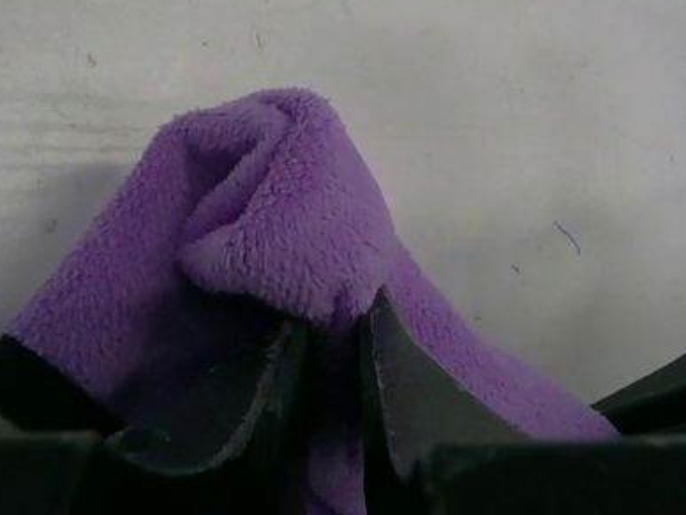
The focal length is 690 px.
Q1. Let me know the depth of the purple cloth at pixel 253,196. Report lengths in cm.
A1. 12.2

Q2. The gripper needs to line up with the purple cloth at pixel 253,196; what side-to-side move does that take? Report lengths in cm.
A2. 1.4 to the left

